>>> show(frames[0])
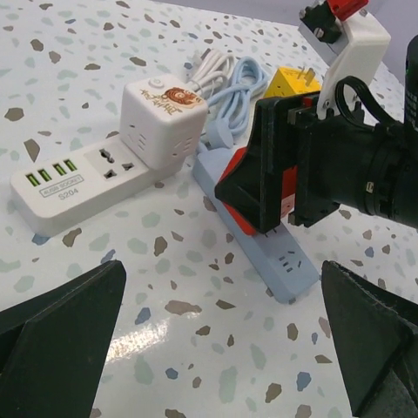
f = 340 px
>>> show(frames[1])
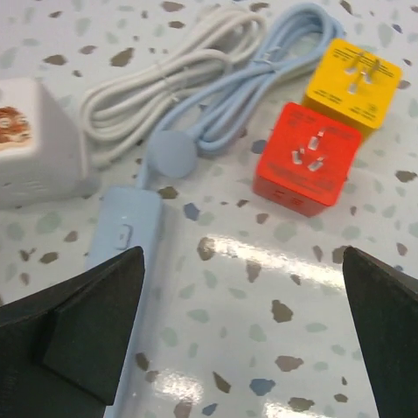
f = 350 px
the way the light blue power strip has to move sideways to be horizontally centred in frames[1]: right.
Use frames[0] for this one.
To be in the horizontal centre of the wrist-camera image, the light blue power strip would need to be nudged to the left.
